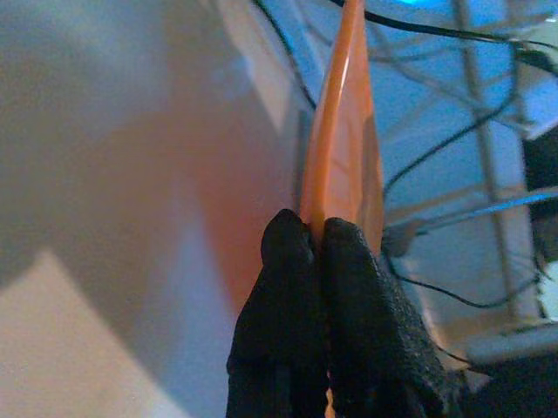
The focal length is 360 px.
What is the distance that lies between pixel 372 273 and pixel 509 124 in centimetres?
48.3

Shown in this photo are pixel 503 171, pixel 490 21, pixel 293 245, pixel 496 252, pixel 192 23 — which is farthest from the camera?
pixel 496 252

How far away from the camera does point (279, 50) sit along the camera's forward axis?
0.40 metres

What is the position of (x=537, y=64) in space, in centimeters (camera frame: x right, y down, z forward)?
(29.7, -16.9, 40.6)

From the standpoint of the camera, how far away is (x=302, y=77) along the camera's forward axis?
0.45 m

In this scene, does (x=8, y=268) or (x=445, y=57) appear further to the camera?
(x=445, y=57)

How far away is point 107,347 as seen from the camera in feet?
0.31

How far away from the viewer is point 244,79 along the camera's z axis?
0.902 feet

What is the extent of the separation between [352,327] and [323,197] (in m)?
0.04

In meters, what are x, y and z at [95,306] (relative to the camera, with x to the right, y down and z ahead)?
(-0.051, 0.027, 0.096)

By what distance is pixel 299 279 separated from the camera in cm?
6.6

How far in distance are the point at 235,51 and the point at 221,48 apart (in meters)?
0.03

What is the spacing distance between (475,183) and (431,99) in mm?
159

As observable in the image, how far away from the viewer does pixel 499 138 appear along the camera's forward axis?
47.0 centimetres

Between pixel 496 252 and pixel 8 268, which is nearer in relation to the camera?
pixel 8 268

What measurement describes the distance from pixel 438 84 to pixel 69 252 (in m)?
0.47

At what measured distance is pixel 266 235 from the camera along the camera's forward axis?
0.08 m

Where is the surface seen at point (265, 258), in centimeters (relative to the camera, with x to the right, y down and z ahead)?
(-0.4, 1.1, 7.5)

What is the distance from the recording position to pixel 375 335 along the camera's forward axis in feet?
0.19

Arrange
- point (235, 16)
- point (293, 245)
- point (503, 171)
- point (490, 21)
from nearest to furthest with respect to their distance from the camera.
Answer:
1. point (293, 245)
2. point (235, 16)
3. point (490, 21)
4. point (503, 171)

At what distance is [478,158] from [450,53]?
16.5 cm

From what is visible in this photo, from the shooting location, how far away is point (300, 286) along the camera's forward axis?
0.215 ft

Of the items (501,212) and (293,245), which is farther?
(501,212)
